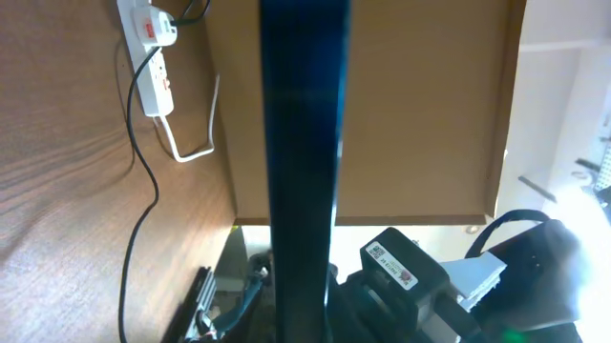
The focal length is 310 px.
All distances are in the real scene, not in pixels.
As the crow flies, the point at (x=408, y=67) to the point at (x=538, y=85) is 205.4cm.
From the look of it, the point at (x=54, y=276) is 29.7cm from the camera.
The direct distance between the point at (x=468, y=76) and the point at (x=535, y=312) works out to 76.2cm.
Of the point at (x=569, y=297) and the point at (x=527, y=153), the lower depth value goes to the point at (x=569, y=297).
The camera is separated from the point at (x=535, y=312) by 19.3cm.
